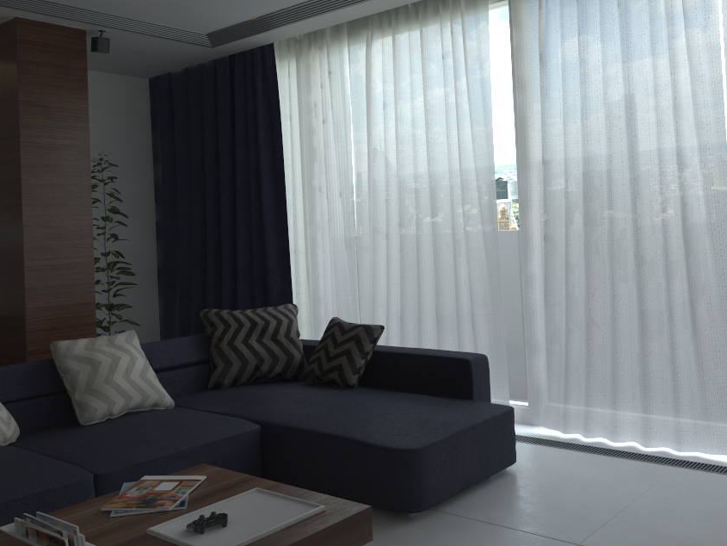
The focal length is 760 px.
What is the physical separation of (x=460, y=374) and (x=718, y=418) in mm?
1235

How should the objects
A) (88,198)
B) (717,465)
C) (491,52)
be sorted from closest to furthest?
(717,465) < (491,52) < (88,198)

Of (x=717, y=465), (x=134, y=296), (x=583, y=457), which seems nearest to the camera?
(x=717, y=465)

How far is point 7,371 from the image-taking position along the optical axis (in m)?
3.60

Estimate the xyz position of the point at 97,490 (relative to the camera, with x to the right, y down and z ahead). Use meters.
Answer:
(-1.00, 0.82, 2.97)

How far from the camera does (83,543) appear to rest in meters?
2.08

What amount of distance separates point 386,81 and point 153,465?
2.84 metres

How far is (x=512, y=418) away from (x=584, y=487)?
441 mm

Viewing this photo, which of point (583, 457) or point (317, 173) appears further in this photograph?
point (317, 173)

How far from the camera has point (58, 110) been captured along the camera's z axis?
4754mm

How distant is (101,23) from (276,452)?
2.95 meters

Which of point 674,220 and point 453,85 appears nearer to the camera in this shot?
point 674,220

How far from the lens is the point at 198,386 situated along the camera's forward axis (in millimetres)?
4358

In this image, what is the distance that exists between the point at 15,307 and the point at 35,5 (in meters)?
1.81

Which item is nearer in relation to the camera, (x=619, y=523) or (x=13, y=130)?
(x=619, y=523)

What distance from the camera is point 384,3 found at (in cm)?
454

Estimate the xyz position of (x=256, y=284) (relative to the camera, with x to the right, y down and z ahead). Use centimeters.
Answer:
(-79, 8, 571)

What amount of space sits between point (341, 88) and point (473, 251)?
152 centimetres

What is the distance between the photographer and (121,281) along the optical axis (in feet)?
20.6

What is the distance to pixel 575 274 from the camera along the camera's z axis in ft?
13.4

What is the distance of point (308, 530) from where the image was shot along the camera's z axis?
2.15 metres

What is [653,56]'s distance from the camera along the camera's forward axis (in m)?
3.67

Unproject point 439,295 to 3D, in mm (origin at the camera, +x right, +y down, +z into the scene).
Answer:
(465, 138, 4682)
